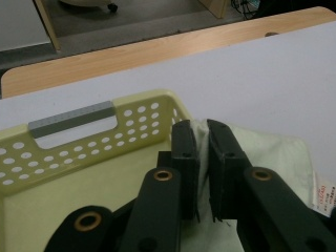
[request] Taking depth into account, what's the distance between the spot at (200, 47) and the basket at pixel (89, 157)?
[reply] Approx. 0.324 m
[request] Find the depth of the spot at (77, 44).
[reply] Approx. 1.373 m
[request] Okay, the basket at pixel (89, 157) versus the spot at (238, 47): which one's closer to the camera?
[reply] The basket at pixel (89, 157)
